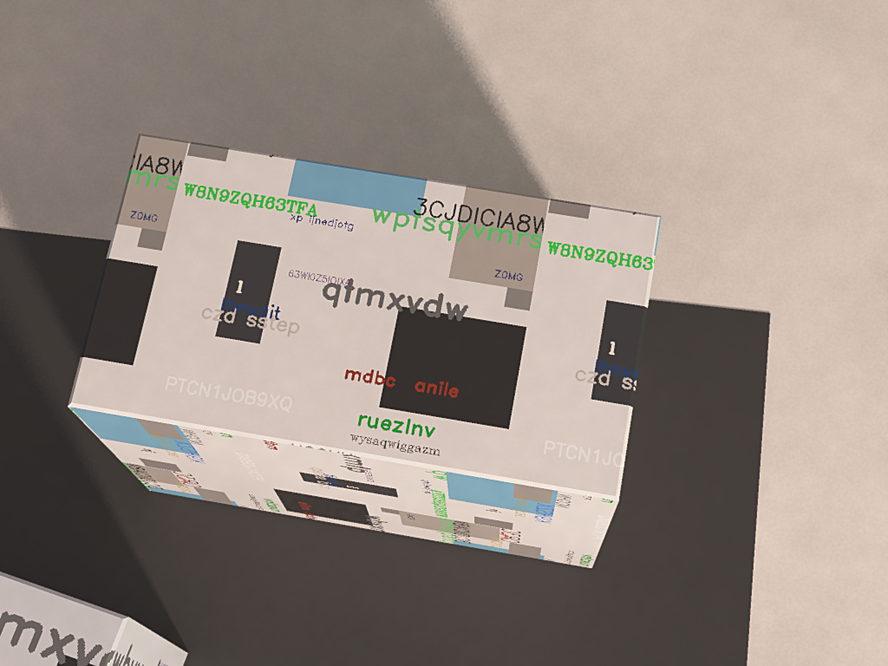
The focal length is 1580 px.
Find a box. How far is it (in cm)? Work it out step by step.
Position in the image: (369, 348)
Edge pixels: (94, 307), (634, 393)
Size in pixels = √((634 − 94)² + (393 − 307)²) = 547 px
Actual size ≈ 12.0 cm
Distance = focal length × actual size / size in pixels = 1580 × 12.0 / 547 = 34.7 cm
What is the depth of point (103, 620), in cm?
34.2
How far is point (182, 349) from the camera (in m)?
0.34
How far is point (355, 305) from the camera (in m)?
0.35
